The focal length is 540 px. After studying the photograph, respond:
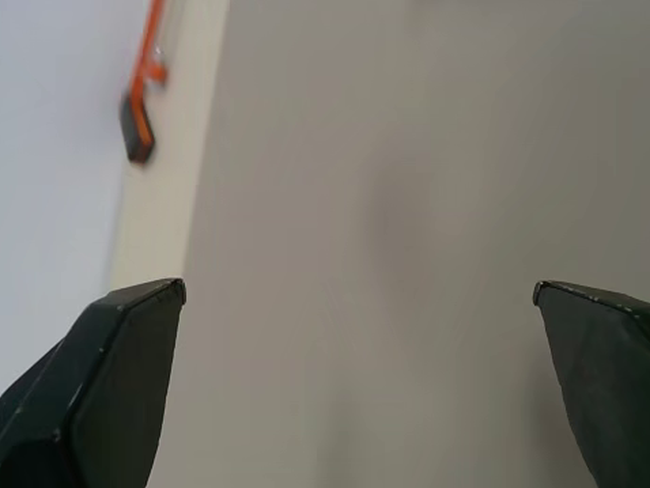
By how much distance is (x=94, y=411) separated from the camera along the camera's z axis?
61 mm

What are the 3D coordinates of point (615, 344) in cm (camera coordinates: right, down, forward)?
(4.2, 1.5, 7.7)

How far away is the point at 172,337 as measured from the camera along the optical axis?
9.5 cm

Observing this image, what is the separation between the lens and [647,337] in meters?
0.07

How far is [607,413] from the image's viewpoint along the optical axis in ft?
0.26

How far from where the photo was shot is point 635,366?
72 millimetres

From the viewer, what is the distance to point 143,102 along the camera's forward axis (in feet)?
1.57

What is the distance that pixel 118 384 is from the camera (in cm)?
6.7

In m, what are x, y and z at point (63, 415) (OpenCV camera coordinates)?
(-0.029, 0.019, 0.058)

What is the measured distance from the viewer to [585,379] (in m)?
0.09

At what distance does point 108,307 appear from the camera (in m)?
0.07

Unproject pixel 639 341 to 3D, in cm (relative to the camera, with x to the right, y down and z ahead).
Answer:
(4.2, 1.3, 7.2)
